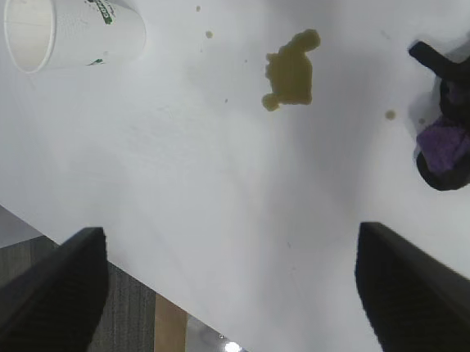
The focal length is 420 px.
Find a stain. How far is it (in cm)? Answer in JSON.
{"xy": [289, 69], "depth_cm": 34.8}
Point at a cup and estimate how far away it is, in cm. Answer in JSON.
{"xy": [60, 26], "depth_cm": 34.3}
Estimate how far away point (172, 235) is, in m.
0.444
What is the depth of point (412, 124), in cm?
29.1
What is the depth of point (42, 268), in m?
0.095
